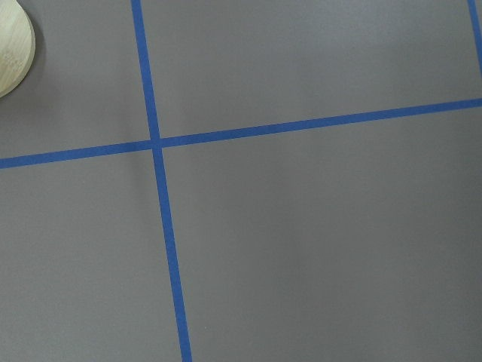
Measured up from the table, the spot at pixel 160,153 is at 0.0 centimeters.
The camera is 37.5 centimeters above the table.
